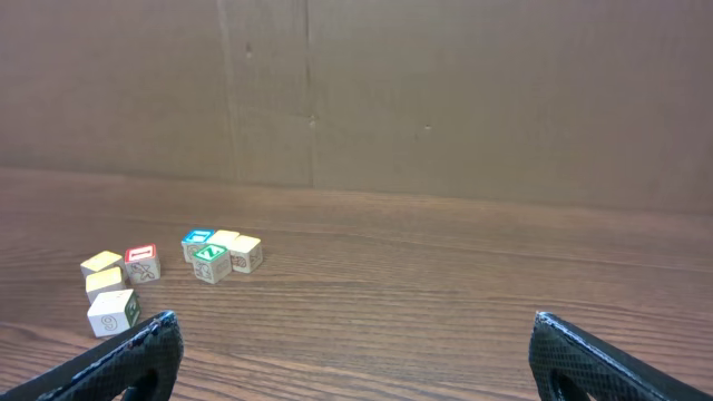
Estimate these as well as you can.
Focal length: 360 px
**Question:** distance camera the spot at pixel (645,215)
In m, please. Just the number.
**Answer:** 0.553

**Question:** Could you check which is nearer to the camera, the spot at pixel (410,240) or the spot at pixel (235,68)?
**Answer:** spot at pixel (410,240)

**Question:** When you look at this picture and think about how far things are from the camera, which would you say is nearer, the spot at pixel (584,248) or the spot at pixel (490,166)?
**Answer:** spot at pixel (584,248)

**Question:** Tell me how far it is between the spot at pixel (410,240) and the spot at pixel (490,166). In m, please. Just the number.
**Answer:** 0.198

**Question:** how far apart the spot at pixel (452,263) and the spot at pixel (235,68)
In m, please. Just the number.
**Answer:** 0.452

**Question:** depth of the spot at pixel (67,218)
In m, please. Just the number.
**Answer:** 0.544

**Question:** Tell me if the spot at pixel (452,263) is nearer to the camera than 0.27 metres.
**Answer:** no

